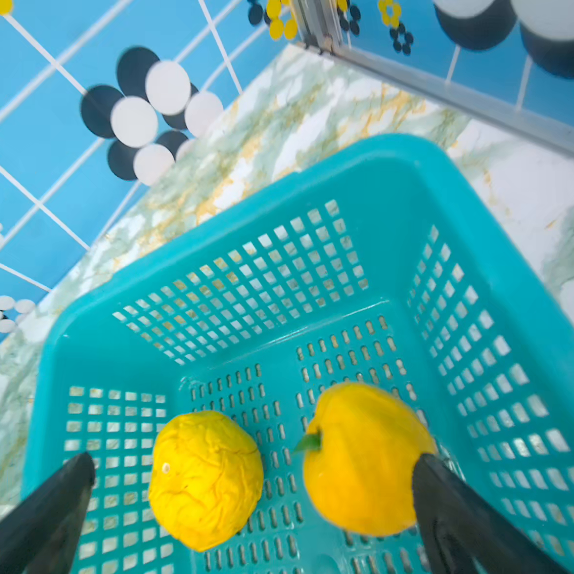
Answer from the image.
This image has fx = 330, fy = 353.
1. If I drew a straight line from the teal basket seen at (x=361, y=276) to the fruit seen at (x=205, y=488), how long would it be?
Close to 152 mm.
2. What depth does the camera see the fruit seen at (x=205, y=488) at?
Around 174 mm.
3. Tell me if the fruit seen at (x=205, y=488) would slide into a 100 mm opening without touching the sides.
yes
